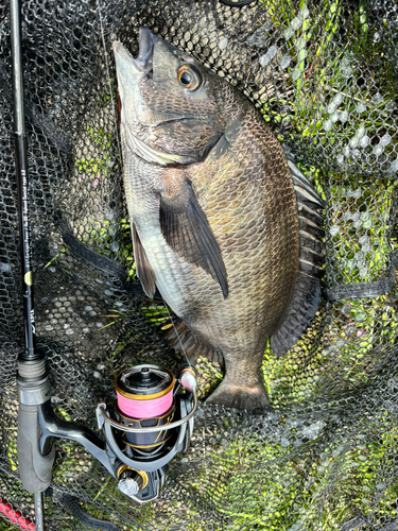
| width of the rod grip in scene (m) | 0.038 |
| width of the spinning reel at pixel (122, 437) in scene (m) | 0.120 |
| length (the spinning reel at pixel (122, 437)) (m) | 0.180 |
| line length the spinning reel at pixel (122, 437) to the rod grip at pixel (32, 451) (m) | 0.093 |
